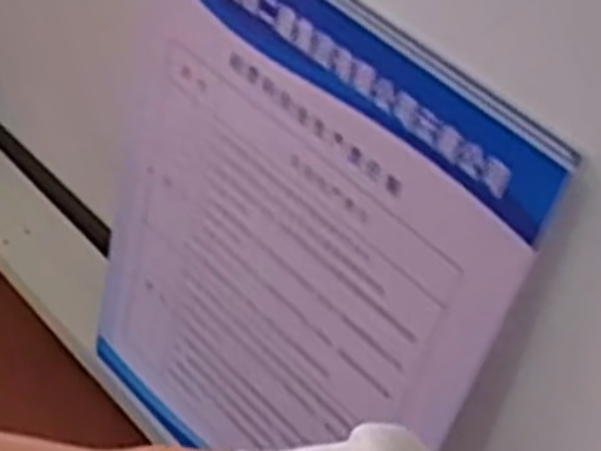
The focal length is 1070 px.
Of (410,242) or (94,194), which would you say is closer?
(410,242)

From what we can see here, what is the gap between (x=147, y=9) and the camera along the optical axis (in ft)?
4.197

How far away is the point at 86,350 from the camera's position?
1.580 meters

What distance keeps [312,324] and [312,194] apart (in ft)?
0.539

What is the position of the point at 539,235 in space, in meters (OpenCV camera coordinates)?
(0.214, 0.010, 0.979)

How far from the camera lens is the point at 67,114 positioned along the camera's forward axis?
5.440 ft

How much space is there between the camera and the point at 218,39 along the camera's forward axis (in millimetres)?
1198

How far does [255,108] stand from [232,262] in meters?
0.215

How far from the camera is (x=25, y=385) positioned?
1534mm

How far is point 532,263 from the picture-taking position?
0.992 m

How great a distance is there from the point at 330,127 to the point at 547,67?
26.7 cm

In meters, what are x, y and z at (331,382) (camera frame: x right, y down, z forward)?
(0.036, 0.184, 1.247)

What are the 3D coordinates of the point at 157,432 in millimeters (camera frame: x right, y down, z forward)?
(-204, 296, 1506)

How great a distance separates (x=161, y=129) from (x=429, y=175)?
0.428 metres

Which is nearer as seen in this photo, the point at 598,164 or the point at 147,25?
the point at 598,164

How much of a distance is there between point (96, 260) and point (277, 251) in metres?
0.497

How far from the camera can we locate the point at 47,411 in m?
1.524

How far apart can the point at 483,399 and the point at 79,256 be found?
2.637 feet

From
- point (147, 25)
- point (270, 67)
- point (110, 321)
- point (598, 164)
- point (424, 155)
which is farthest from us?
point (110, 321)

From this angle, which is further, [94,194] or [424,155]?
[94,194]

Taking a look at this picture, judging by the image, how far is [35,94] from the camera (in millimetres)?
1711

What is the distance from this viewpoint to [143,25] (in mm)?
1298

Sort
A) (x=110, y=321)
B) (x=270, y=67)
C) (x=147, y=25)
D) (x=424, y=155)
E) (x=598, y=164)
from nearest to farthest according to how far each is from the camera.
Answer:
(x=598, y=164) → (x=424, y=155) → (x=270, y=67) → (x=147, y=25) → (x=110, y=321)
